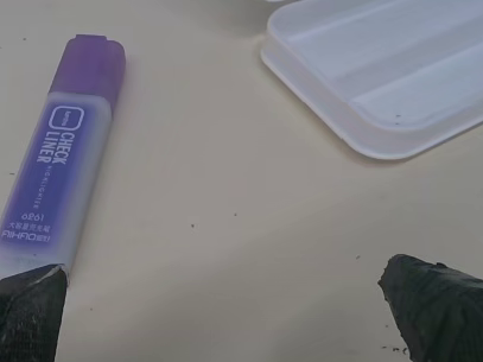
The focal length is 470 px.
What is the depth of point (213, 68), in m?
0.214
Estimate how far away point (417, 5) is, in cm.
24.1
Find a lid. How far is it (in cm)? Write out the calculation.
Location: (93, 62)
Opposite edges: (62, 59), (123, 78)
Span in pixels = √((123 - 62)² + (78 - 59)²) = 64 px
True span ≈ 2.6 cm
Depth = focal length · true span / span in pixels = 470 · 2.6 / 64 = 19.1 cm
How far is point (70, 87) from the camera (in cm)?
18.3
